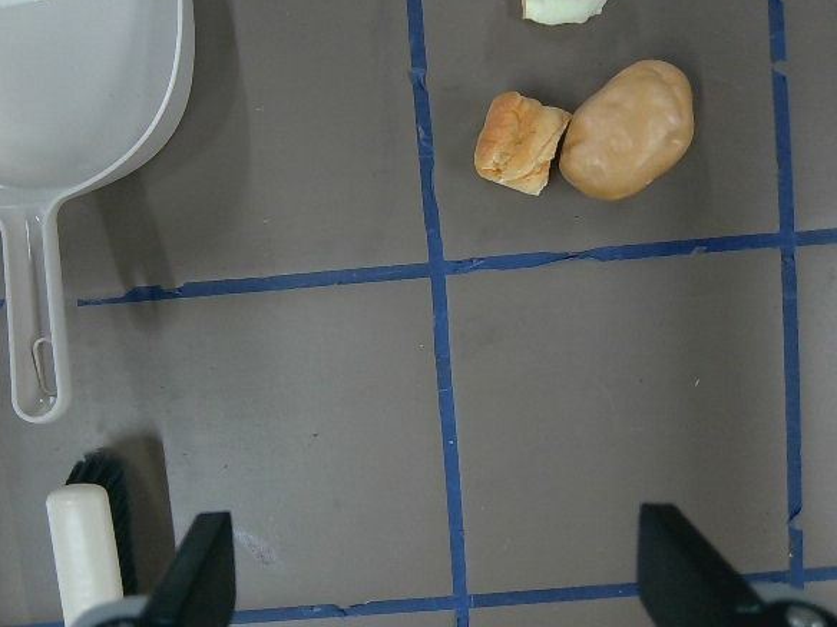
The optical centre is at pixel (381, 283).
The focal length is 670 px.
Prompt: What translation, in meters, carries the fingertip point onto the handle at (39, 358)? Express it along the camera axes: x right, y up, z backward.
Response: (-0.210, 0.014, -0.226)

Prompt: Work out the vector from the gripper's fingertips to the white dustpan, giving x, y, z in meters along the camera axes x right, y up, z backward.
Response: (-0.229, 0.208, -0.287)

